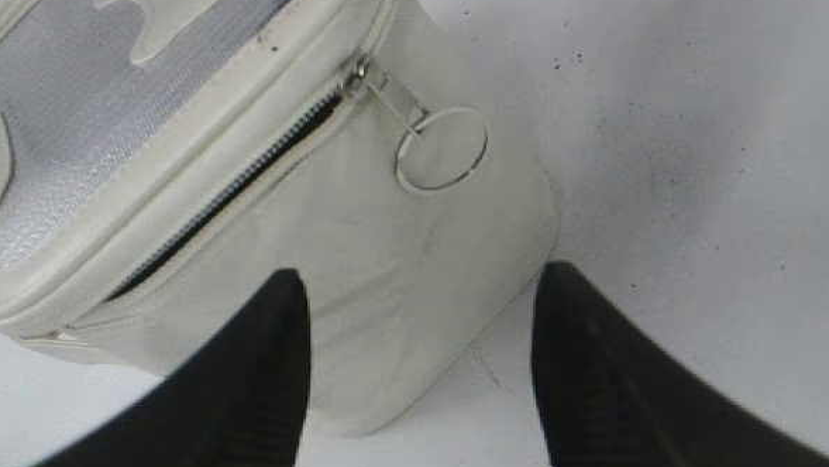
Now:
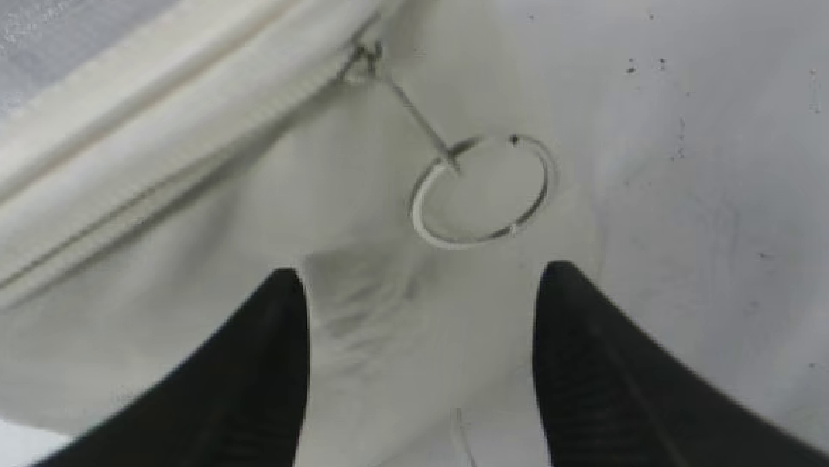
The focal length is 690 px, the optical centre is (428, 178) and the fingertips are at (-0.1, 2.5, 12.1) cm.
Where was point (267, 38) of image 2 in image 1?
[287, 77]
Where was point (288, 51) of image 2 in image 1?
[302, 82]
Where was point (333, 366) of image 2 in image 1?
[380, 309]
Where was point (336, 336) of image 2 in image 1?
[379, 287]
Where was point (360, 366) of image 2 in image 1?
[399, 306]
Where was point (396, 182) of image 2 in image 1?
[386, 157]
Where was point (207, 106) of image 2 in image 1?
[259, 125]
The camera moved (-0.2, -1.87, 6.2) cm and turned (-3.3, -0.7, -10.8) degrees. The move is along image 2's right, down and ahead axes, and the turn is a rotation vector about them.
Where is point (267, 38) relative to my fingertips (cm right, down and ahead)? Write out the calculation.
In image 1: (287, 77)
Lens distortion: small
Corrected for the turn = (287, 77) rotated by (3.3, 0.7, 10.8) degrees = (320, 12)
Shift in x = 320 - 267 = 53 px
Pixels from centre = 320 - 428 = -108 px
Depth = (focal length * move right - pixels from centre * move ahead) / shift = (690 * (-0.2) - (-108) * 6.2) / 53 = (-138 - (-669.6)) / 53 = 531.6 / 53 = 10.0 cm
Right of the camera = (x - centre x) * depth / focal length = (267 - 428) * 10.0 / 690 = -2.3 cm
Down from the camera = (y - centre y) * depth / focal length = (38 - 178) * 10.0 / 690 = -2.0 cm
From the fingertips = (right, down, depth) - fingertips = (-2.3, -2.0, 10.0) - (-0.1, 2.5, 12.1) = (-2.2, -4.5, -2.1) cm
If I closed now, would that point be between the fingertips? no
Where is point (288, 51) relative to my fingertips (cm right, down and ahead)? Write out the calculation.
In image 1: (302, 82)
Lens distortion: small
Corrected for the turn = (302, 82) rotated by (3.3, 0.7, 10.8) degrees = (333, 20)
Shift in x = 333 - 288 = 45 px
Pixels from centre = 333 - 428 = -95 px
Depth = (focal length * move right - pixels from centre * move ahead) / shift = (690 * (-0.2) - (-95) * 6.2) / 45 = (-138 - (-589)) / 45 = 451 / 45 = 10.0 cm
Right of the camera = (x - centre x) * depth / focal length = (288 - 428) * 10.0 / 690 = -2.0 cm
Down from the camera = (y - centre y) * depth / focal length = (51 - 178) * 10.0 / 690 = -1.8 cm
From the fingertips = (right, down, depth) - fingertips = (-2.0, -1.8, 10.0) - (-0.1, 2.5, 12.1) = (-1.9, -4.3, -2.1) cm
If I closed now, would that point be between the fingertips? no
